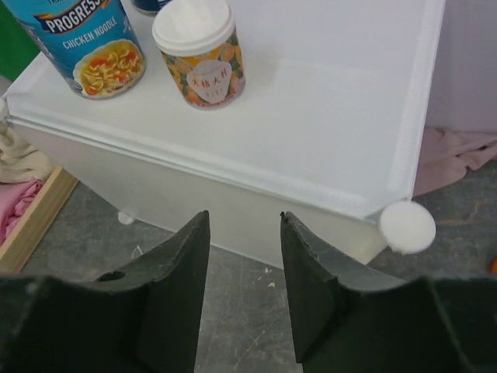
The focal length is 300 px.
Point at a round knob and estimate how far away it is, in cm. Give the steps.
Position in the image: (406, 224)
Opposite edges: (392, 203), (423, 249)
Span in pixels = √((423 − 392)² + (249 − 203)²) = 55 px
Physical span ≈ 3.5 cm
Distance from the camera = focal length × physical span ÷ span in pixels = 300 × 3.5 ÷ 55 = 19.1 cm
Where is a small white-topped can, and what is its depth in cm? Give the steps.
Position in the image: (194, 31)
Opposite edges: (164, 60), (238, 45)
Span in pixels = √((238 − 164)² + (60 − 45)²) = 76 px
Physical span ≈ 6.2 cm
Distance from the camera = focal length × physical span ÷ span in pixels = 300 × 6.2 ÷ 76 = 24.5 cm
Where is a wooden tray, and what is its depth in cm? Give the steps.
Position in the image: (19, 245)
Opposite edges: (24, 215), (46, 230)
Span in pixels = √((46 − 24)² + (230 − 215)²) = 27 px
Physical span ≈ 5.1 cm
Distance from the camera = focal length × physical span ÷ span in pixels = 300 × 5.1 ÷ 27 = 56.7 cm
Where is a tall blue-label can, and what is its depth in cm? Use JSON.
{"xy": [87, 36], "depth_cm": 24.9}
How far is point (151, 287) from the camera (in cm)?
6.3
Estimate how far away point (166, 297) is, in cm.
6.8
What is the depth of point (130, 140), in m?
0.274
